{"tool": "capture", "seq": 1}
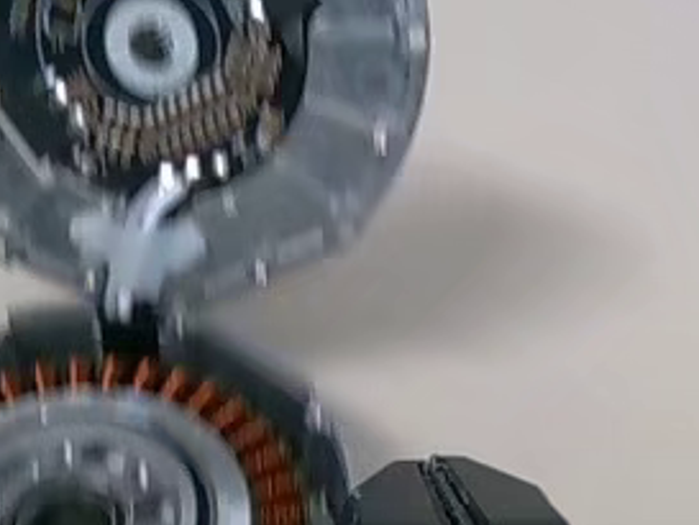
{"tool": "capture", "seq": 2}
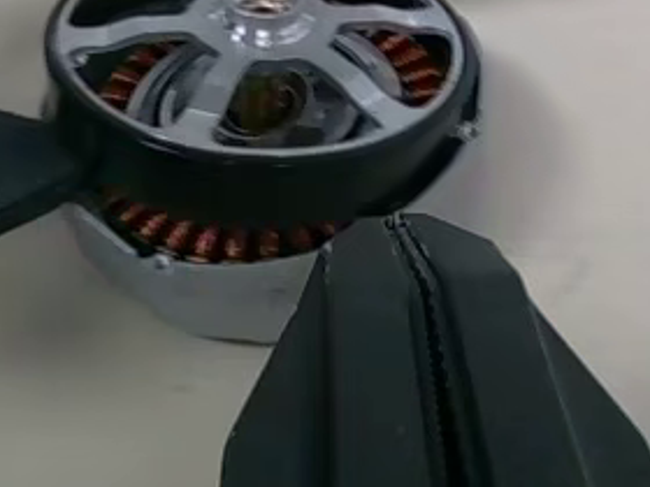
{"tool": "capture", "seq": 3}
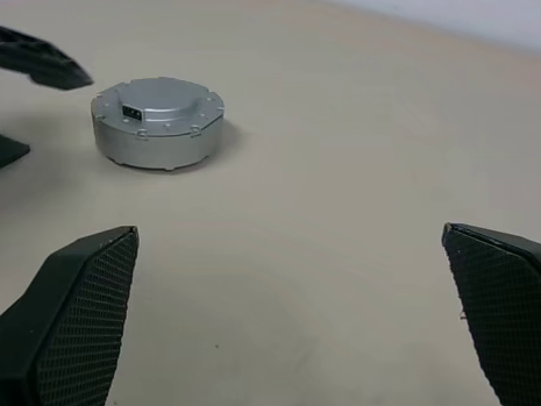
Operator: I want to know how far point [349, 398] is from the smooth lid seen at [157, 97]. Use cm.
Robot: 22 centimetres
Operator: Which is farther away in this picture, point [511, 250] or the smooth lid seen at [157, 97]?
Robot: The smooth lid seen at [157, 97]
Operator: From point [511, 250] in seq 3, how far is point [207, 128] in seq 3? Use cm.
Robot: 25 centimetres
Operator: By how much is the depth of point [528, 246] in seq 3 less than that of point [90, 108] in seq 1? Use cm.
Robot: 9 centimetres
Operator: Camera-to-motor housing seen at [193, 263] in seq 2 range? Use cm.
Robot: 16 centimetres
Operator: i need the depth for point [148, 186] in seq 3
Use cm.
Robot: 29 centimetres
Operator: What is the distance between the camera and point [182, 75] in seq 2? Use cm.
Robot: 17 centimetres
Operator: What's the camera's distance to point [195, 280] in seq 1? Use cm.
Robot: 18 centimetres
